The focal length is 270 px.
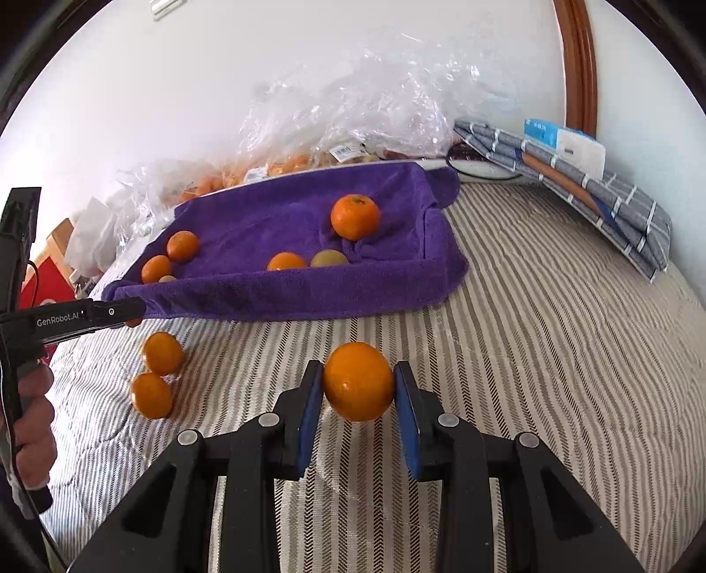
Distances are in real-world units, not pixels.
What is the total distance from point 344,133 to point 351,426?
1.272 feet

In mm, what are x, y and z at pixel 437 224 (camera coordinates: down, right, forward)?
(-55, 57, 187)

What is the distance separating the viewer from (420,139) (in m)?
0.303

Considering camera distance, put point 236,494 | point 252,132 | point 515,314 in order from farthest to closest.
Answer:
point 252,132, point 515,314, point 236,494

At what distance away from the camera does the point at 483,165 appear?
0.297 m

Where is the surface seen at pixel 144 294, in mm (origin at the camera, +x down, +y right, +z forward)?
(-5, -203, 199)

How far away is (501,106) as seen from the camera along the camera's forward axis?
0.312m

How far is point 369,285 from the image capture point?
164 millimetres

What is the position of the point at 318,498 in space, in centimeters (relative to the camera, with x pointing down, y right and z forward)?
(9.4, -1.9, 10.3)

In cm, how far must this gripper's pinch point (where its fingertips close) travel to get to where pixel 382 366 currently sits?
2.5

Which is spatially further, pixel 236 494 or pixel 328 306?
pixel 328 306

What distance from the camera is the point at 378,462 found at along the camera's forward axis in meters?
0.114

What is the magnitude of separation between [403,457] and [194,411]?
13.3 centimetres

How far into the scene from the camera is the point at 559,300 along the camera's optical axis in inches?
6.37

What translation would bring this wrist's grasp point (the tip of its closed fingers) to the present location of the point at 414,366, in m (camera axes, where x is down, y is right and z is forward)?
(0.001, 0.031, 0.019)

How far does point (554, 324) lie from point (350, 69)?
18.58 inches

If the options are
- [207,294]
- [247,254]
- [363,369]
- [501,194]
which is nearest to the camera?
[363,369]

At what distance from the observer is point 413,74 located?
0.262 meters

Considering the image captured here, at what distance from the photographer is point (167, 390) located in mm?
144

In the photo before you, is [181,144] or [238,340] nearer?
[238,340]

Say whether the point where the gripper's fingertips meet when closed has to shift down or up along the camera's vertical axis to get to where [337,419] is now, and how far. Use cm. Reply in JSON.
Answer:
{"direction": "down", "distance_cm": 2.7}

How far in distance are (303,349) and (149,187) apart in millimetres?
399

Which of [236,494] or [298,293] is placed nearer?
[236,494]

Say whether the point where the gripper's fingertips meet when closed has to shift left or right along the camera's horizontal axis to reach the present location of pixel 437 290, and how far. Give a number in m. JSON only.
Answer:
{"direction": "right", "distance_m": 0.048}

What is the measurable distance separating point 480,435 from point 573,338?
0.130 m

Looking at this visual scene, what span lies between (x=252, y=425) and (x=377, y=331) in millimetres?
112

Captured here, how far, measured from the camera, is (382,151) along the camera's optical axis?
15.15 inches
